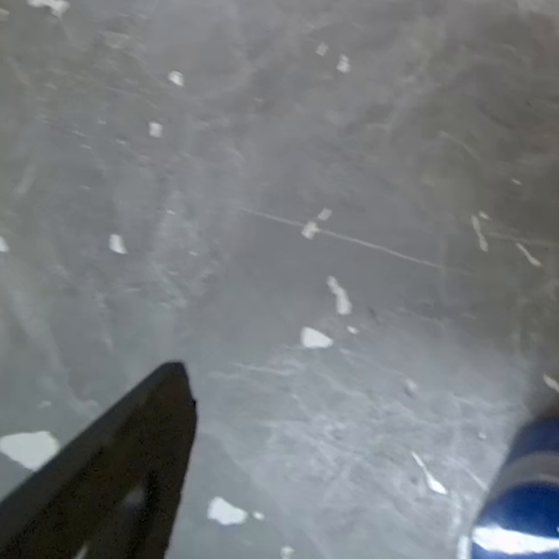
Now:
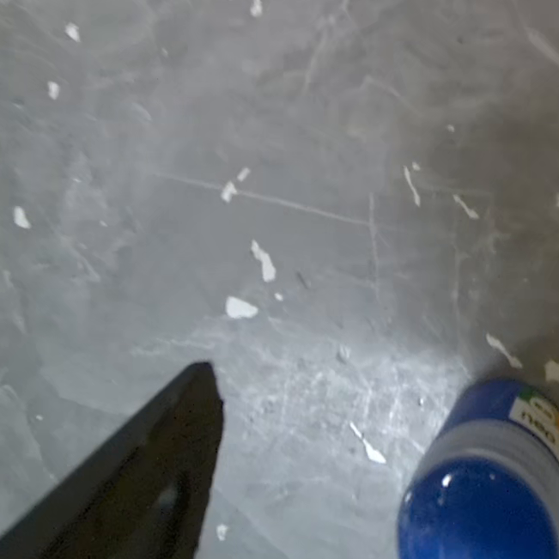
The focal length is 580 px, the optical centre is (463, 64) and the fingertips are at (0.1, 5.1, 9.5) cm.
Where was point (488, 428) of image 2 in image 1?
[553, 458]
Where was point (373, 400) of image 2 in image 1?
[437, 433]
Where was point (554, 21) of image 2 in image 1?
out of view
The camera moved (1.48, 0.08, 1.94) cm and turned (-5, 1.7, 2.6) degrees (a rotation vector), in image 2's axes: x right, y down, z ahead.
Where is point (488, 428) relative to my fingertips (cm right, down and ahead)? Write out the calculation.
In image 1: (553, 458)
Lens distortion: small
Corrected for the turn = (553, 458) rotated by (5, -1.7, -2.6) degrees = (547, 383)
Parallax in x = 547 - 488 = 59 px
Pixels from centre = 547 - 463 = 84 px
Depth = (focal length * move right - pixels from centre * move ahead) / parallax = (580 * 1.48 - 84 * 1.94) / 59 = (858.4 - 162.96) / 59 = 695.44 / 59 = 11.8 cm
Right of the camera ≈ 0.5 cm
Down from the camera ≈ 6.9 cm
From the fingertips = (right, down, depth) - fingertips = (0.5, 6.9, 11.8) - (0.1, 5.1, 9.5) = (0.4, 1.8, 2.3) cm
Between the fingers? no
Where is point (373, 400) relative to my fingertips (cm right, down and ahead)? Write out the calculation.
In image 1: (437, 433)
Lens distortion: small
Corrected for the turn = (437, 433) rotated by (5, -1.7, -2.6) degrees = (436, 367)
Parallax in x = 436 - 373 = 63 px
Pixels from centre = 436 - 463 = -27 px
Depth = (focal length * move right - pixels from centre * move ahead) / parallax = (580 * 1.48 - (-27) * 1.94) / 63 = (858.4 - (-52.38)) / 63 = 910.78 / 63 = 14.5 cm
Right of the camera ≈ -2.3 cm
Down from the camera ≈ 7.9 cm
From the fingertips = (right, down, depth) - fingertips = (-2.3, 7.9, 14.5) - (0.1, 5.1, 9.5) = (-2.4, 2.8, 5.0) cm
Between the fingers? no
